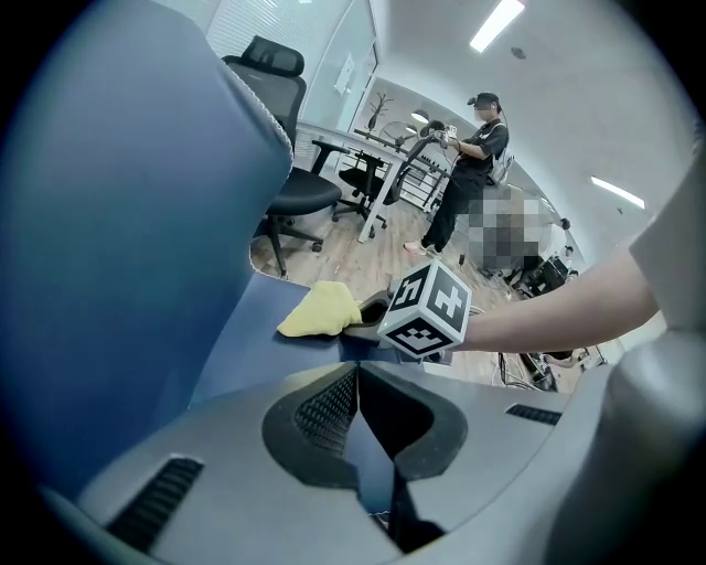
Identify whichever of the surface at 261,232 and the surface at 439,193 lies farther from the camera. Answer: surface at 439,193
Identify whichever of the surface at 253,188 and the surface at 402,321 lies farther from the camera. Answer: surface at 253,188
Identify whichever of the surface at 352,160 and the surface at 218,201 lies farther from the camera. Answer: surface at 352,160
From this vantage point, how far off is the surface at 335,256 (millimetres)? Answer: 1157
Give the 3D distance separating the surface at 439,193 and the surface at 261,232. In millimetres, please. Answer: 3612
How far is the surface at 335,256 away from the surface at 218,201 (millimetres)? Answer: 1019
